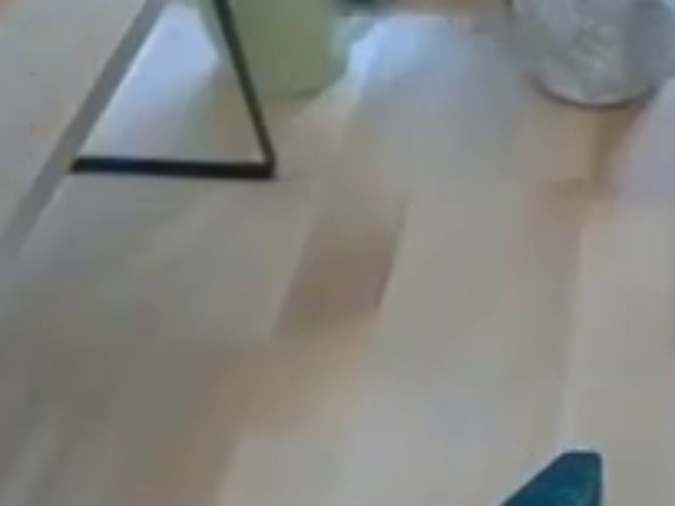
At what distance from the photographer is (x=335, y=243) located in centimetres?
58.0

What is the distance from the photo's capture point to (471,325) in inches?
20.57

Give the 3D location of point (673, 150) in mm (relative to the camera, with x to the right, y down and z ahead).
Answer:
(186, -59, 581)

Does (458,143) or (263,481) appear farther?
(458,143)

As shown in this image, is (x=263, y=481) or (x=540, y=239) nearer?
(x=263, y=481)

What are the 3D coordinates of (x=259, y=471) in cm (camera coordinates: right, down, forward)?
(-3.2, 9.6, 49.1)

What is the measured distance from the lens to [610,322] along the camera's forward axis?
50.6cm

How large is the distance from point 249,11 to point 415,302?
0.189 m

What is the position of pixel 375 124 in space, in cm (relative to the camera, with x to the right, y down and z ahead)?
(2.4, -7.5, 64.2)

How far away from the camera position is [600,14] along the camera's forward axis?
1.842 feet

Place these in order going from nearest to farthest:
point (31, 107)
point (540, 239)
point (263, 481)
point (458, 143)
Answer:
point (31, 107)
point (263, 481)
point (540, 239)
point (458, 143)

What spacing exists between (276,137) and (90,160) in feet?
0.338

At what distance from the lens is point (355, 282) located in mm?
557

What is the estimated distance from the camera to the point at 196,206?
61.9 centimetres

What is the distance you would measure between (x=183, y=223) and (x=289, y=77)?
110 mm

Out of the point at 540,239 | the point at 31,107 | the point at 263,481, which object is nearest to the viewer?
the point at 31,107

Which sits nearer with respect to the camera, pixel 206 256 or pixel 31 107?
pixel 31 107

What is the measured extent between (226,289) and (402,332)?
3.83 inches

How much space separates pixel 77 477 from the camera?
0.509m

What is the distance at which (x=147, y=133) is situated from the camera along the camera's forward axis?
0.670 m

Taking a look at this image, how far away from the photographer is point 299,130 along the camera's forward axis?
0.649m

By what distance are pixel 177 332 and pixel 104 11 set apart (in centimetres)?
15.8

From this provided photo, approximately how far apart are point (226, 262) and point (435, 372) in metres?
0.136
